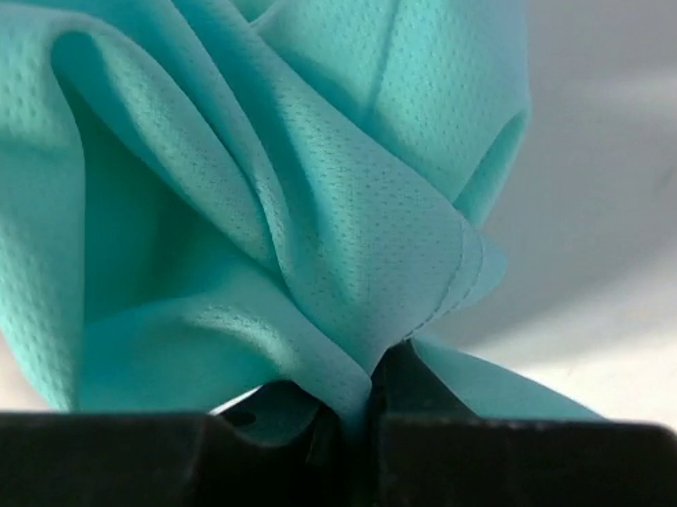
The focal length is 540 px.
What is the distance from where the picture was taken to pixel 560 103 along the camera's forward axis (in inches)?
7.56

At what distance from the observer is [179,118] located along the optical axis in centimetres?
10.6

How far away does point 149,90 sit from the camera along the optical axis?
0.10 meters

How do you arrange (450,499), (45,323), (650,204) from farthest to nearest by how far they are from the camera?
(650,204) > (45,323) > (450,499)

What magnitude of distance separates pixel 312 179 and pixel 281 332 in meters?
0.03

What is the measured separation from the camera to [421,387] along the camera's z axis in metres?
0.09

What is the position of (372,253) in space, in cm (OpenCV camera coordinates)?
(0.7, 0.0, 11.2)

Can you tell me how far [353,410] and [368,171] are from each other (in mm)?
50

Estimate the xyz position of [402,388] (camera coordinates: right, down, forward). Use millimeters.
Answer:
(11, 22, 88)

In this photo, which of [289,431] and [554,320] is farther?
[554,320]

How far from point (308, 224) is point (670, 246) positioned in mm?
166

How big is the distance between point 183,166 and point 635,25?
15.4 centimetres

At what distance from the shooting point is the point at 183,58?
113 millimetres

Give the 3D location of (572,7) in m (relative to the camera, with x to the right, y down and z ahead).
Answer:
(0.079, -0.083, 0.174)

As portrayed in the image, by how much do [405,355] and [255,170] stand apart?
4.9cm

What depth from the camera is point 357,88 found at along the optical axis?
0.13 meters

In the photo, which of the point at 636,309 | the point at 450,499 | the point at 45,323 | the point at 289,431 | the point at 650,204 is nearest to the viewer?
the point at 450,499

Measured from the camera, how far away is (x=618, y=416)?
0.26 metres

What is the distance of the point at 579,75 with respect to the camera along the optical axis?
18.4 centimetres

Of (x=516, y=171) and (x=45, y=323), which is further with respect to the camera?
(x=516, y=171)

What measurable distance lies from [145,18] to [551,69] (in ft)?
0.46

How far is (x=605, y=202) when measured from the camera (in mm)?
205

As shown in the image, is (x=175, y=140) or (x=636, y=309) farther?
(x=636, y=309)
